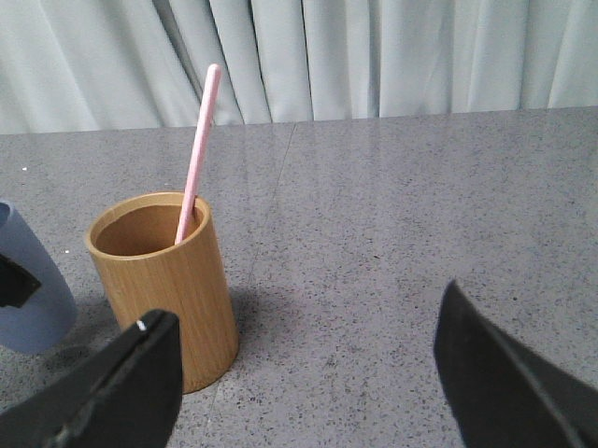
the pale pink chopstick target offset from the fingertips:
0.061 metres left, 0.046 metres up, 0.226 metres forward
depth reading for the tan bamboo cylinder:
0.281 metres
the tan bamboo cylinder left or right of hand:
Left
